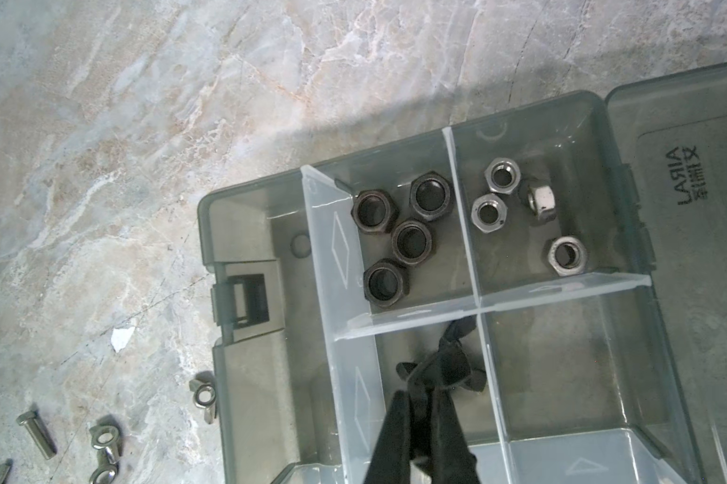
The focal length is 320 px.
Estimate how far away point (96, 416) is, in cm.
21.5
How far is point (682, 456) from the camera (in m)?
0.12
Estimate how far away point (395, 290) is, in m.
0.18
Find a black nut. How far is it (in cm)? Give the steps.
Pixel: (373, 212)
Edges: (351, 211), (398, 211)
Size in the image = 398 - 351 = 47 px
Actual size ~ 2.6 cm
Distance = focal length * actual size / size in the image = 320 * 2.6 / 47 = 17.7 cm
